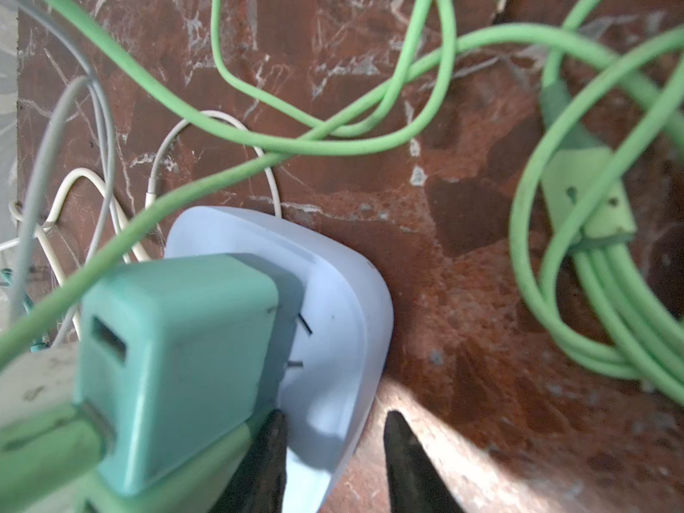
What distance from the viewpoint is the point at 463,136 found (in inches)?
3.69

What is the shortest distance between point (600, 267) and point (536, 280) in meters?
0.017

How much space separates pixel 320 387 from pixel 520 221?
6.9 centimetres

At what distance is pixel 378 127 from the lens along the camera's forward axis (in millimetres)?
107

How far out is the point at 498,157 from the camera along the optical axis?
0.293ft

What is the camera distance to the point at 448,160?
96 mm

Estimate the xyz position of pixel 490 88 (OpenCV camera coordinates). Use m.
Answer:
(0.045, -0.047, 0.089)

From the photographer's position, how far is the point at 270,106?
0.430 feet

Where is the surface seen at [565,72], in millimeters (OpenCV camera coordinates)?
(60, -46, 79)

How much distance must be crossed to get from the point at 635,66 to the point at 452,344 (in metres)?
0.079

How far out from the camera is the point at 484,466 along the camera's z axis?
0.317 ft

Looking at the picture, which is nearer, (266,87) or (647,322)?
(647,322)

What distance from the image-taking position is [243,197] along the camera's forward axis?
143 mm

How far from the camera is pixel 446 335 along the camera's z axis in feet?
0.327

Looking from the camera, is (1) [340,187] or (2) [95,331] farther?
(1) [340,187]

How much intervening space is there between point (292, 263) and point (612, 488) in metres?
0.106

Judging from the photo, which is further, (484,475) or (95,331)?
(484,475)

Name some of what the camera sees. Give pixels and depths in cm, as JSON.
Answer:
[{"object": "teal plug", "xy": [181, 346], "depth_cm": 5.3}]
